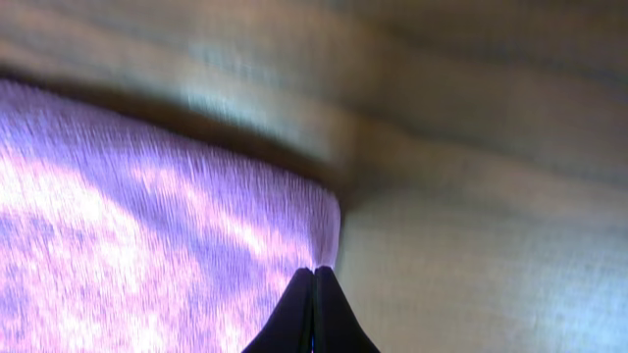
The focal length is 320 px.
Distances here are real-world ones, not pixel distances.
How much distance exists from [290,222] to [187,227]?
0.123 ft

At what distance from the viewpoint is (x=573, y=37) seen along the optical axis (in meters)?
0.089

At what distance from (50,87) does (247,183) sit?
72 millimetres

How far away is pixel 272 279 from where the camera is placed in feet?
0.391

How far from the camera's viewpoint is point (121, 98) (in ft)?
0.337

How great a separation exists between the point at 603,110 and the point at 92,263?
0.605ft

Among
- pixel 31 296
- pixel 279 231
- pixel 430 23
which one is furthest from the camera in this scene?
pixel 31 296

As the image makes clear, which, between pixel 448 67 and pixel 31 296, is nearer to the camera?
pixel 448 67

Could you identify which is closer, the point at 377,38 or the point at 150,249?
the point at 377,38

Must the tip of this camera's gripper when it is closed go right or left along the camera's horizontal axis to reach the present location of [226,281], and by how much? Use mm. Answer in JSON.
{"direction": "left", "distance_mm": 32}

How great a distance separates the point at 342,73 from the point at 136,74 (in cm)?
6.5

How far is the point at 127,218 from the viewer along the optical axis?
0.113 meters

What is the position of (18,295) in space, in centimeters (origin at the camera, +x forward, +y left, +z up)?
(13.1, 12.2, -5.0)

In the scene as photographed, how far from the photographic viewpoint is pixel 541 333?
12.9cm

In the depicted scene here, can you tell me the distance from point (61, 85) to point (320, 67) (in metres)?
0.084

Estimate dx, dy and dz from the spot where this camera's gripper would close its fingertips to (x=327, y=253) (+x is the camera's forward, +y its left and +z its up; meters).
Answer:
(0.018, -0.006, 0.007)

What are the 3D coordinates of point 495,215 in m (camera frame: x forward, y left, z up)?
(0.110, -0.064, -0.014)

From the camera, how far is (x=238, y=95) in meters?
0.100

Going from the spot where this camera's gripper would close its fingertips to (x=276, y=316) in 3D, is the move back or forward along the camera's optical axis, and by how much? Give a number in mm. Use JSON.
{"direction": "back", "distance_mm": 31}

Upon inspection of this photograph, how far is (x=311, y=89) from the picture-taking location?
98mm

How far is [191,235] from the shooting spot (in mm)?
114

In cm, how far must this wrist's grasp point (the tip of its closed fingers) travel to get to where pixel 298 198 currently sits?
3.0

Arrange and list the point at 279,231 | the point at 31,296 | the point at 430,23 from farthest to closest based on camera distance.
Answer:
1. the point at 31,296
2. the point at 279,231
3. the point at 430,23

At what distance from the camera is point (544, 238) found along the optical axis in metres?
0.113

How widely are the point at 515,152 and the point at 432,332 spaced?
0.265 ft

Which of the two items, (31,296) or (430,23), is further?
(31,296)

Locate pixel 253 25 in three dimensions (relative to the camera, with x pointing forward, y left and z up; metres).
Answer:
(0.092, 0.017, 0.044)
